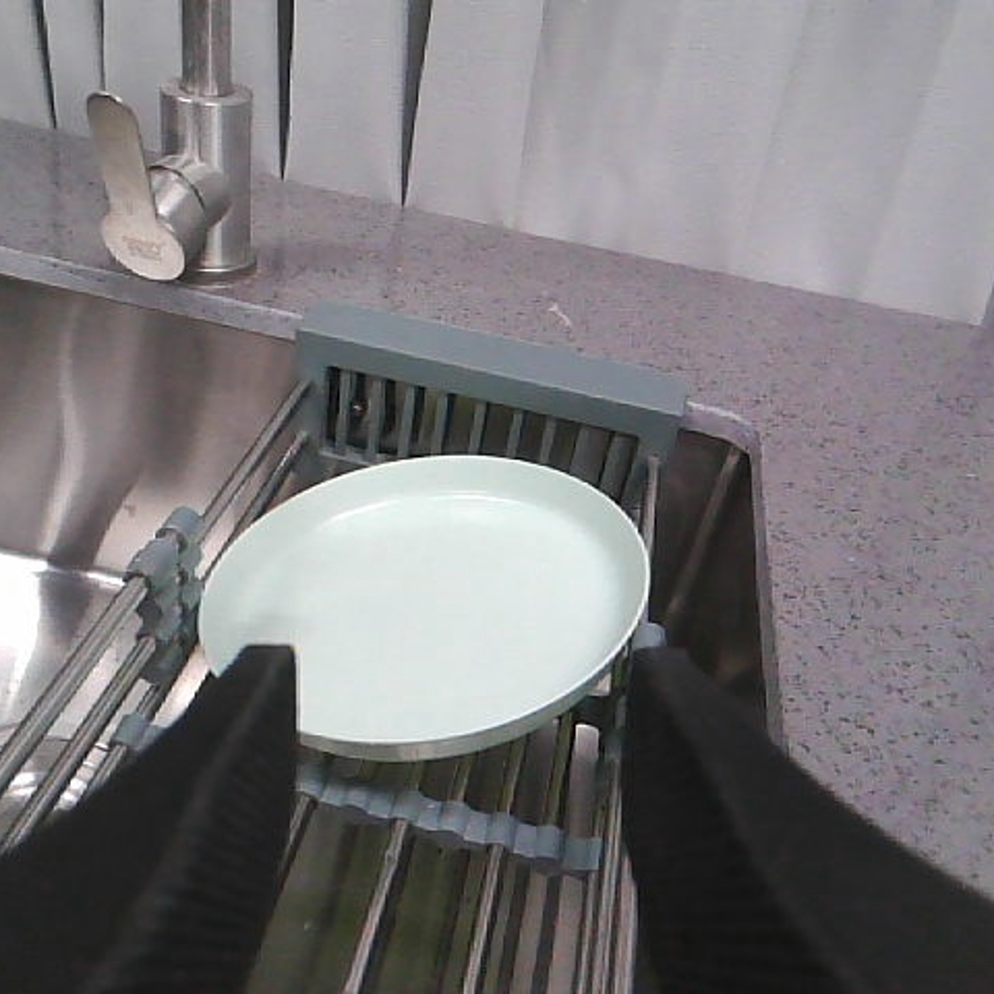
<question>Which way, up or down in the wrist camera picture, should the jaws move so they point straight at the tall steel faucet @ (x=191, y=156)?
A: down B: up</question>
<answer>B</answer>
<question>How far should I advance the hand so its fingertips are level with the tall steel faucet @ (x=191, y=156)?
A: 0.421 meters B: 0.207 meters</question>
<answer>A</answer>
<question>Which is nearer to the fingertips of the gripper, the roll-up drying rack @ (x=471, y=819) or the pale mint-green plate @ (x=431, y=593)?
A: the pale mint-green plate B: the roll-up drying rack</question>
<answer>B</answer>
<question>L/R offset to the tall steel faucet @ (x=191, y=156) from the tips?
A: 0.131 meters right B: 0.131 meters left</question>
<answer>B</answer>
